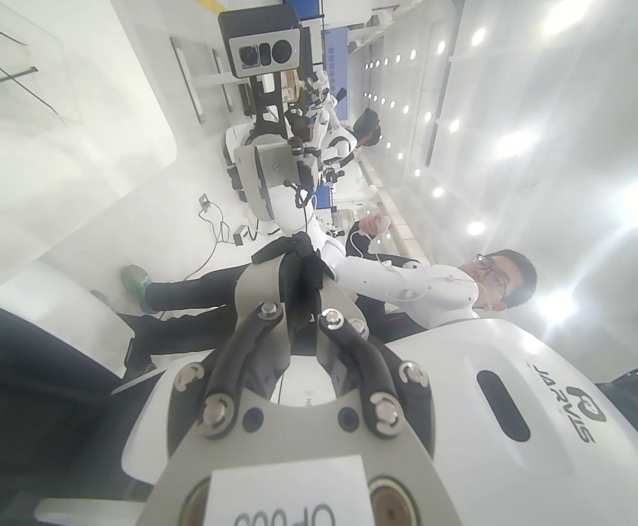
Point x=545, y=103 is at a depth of 3.24 m.
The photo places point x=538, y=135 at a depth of 3.38 m.
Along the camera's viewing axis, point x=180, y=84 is 1.58 m out.
